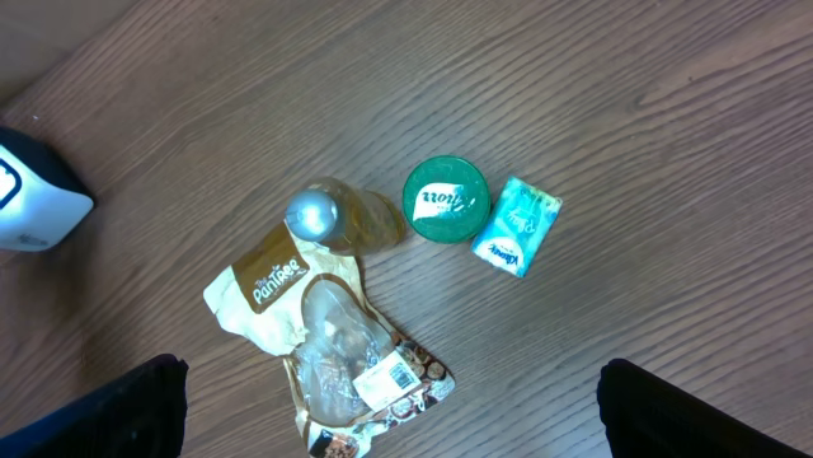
> Determine whether the green-lidded jar is narrower than 1 inch. Answer yes or no.
no
